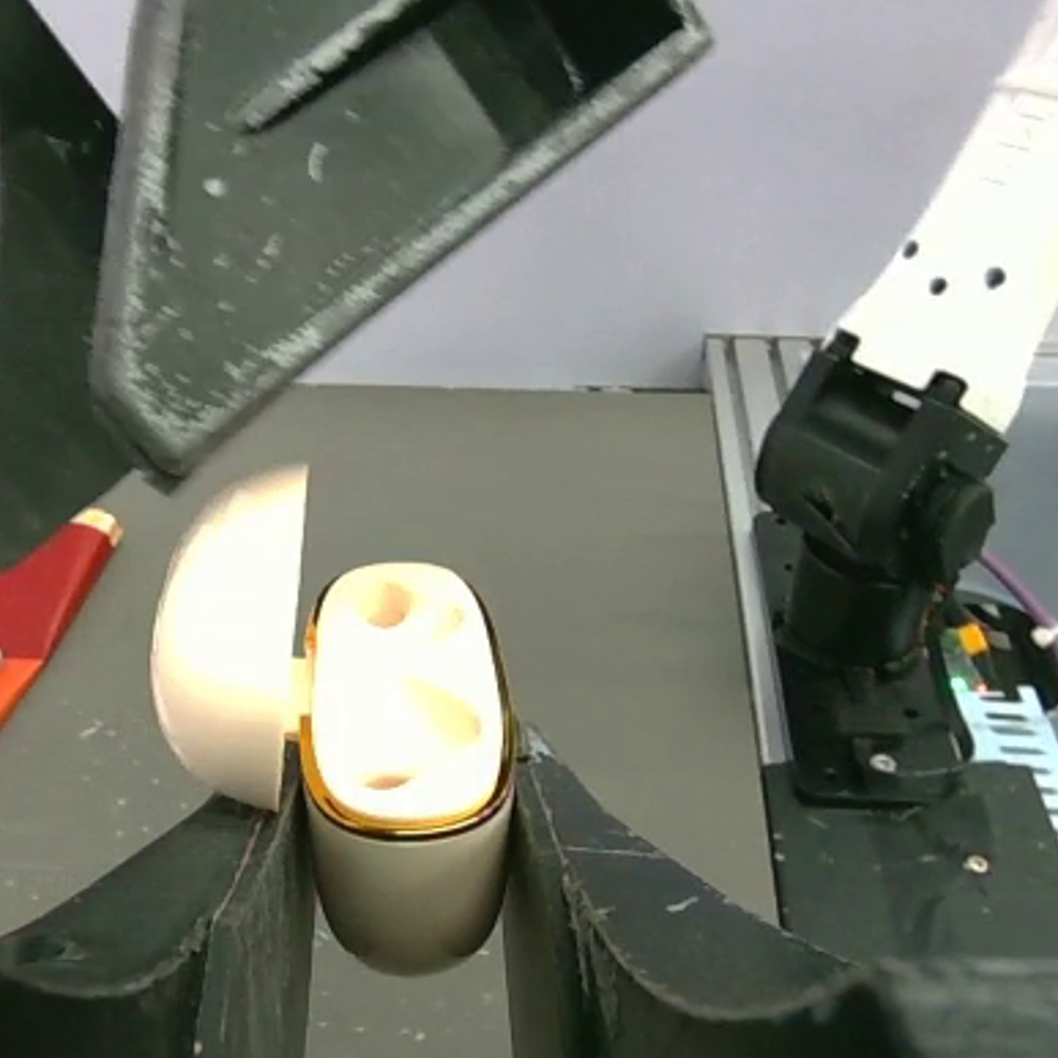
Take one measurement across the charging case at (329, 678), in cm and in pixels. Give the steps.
Real span: about 5.0 cm
Endpoints: (195, 525), (505, 879)
Span in the image = sqrt((505 - 195)^2 + (879 - 525)^2) = 471 px
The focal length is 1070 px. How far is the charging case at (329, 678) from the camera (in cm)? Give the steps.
Depth = focal length * real span / span in the image = 1070 * 5.0 / 471 = 11.4 cm
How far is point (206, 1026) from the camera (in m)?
0.061
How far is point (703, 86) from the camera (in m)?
0.650
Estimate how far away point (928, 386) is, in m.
0.398
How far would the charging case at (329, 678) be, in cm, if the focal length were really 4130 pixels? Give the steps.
Depth = focal length * real span / span in the image = 4130 * 5.0 / 471 = 43.8 cm
